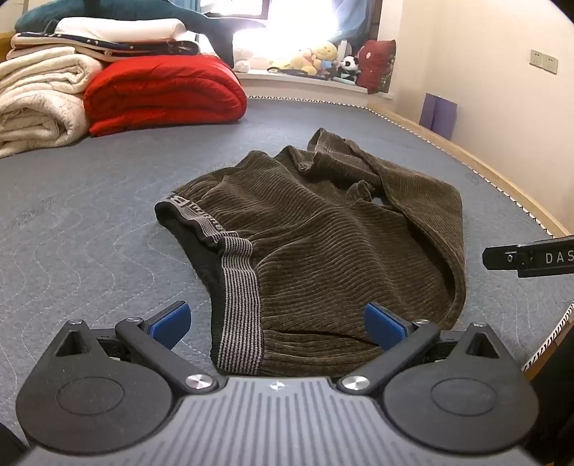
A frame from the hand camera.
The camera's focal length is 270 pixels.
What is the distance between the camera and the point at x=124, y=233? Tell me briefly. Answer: From the viewpoint of this photo, the point at x=124, y=233 is 33.0 cm away.
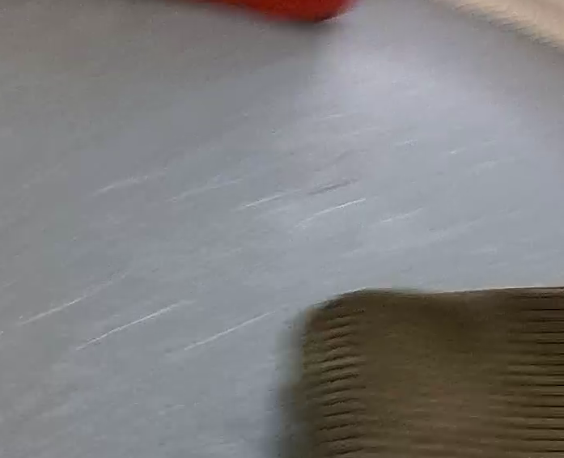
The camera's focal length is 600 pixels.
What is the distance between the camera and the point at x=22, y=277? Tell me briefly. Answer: From the viewpoint of this photo, the point at x=22, y=277 is 37.6 cm away.
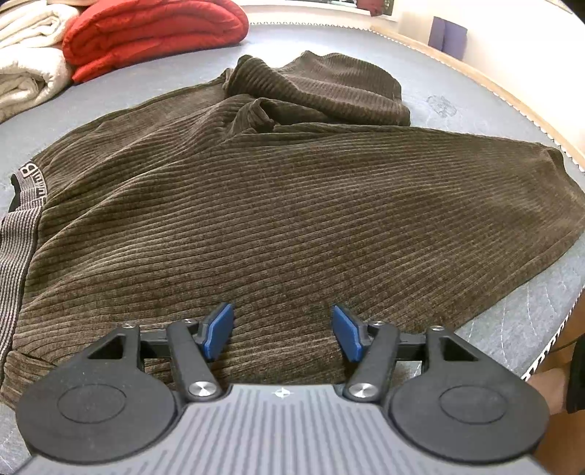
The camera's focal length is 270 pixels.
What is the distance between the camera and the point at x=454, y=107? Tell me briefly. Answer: From the viewpoint of this photo, the point at x=454, y=107 is 47.8 cm away.
